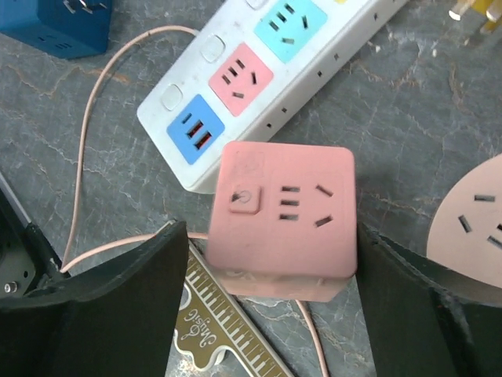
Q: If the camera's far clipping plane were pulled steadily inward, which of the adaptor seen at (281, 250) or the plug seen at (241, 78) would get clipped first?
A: The plug.
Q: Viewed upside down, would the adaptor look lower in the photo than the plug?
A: No.
